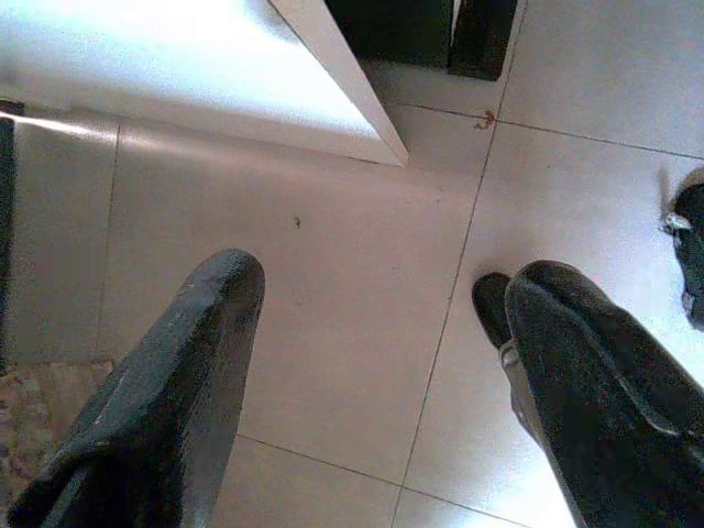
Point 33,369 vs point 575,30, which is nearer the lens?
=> point 575,30
